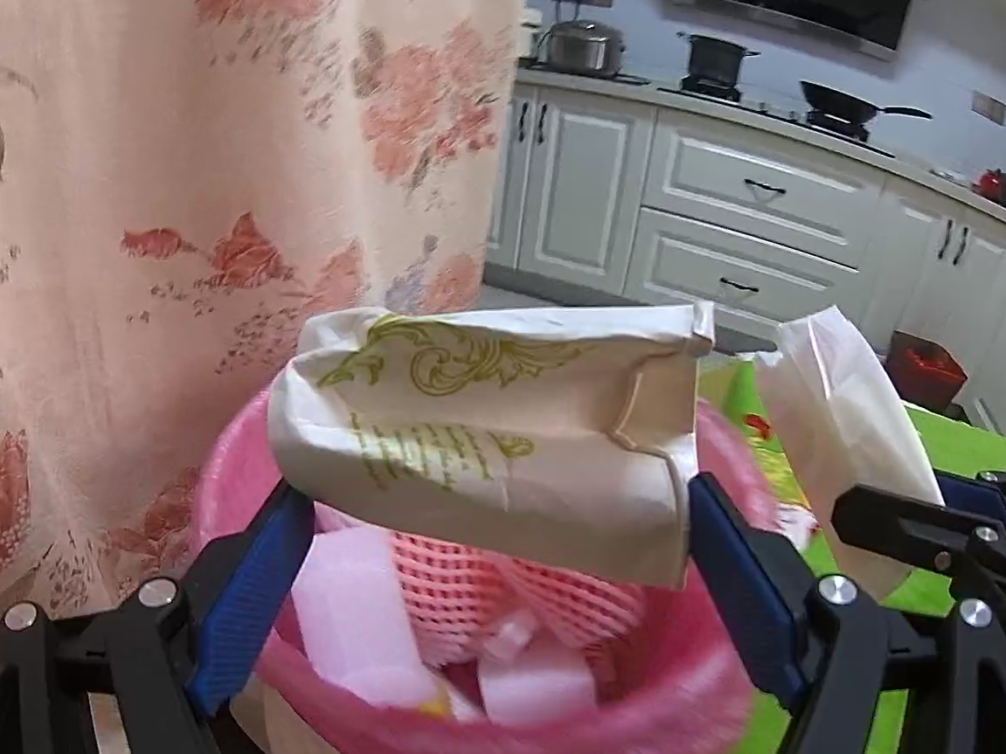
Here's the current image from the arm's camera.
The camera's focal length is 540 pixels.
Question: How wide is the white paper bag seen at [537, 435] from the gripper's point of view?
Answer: around 4.9 cm

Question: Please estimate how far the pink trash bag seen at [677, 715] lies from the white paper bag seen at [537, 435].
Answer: around 9.2 cm

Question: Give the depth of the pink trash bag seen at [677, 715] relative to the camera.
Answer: around 11.5 cm

